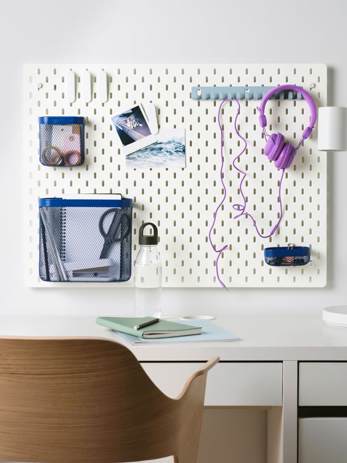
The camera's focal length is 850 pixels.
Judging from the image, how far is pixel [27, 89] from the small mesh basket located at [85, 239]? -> 41.0 centimetres
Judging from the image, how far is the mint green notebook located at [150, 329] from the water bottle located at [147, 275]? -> 26.2 centimetres
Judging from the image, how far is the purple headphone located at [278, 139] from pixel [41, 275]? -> 66.8 centimetres
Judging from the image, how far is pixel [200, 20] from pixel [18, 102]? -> 50.2 centimetres
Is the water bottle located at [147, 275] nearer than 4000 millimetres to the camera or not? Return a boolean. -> True
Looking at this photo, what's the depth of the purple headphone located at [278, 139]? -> 206.3 centimetres
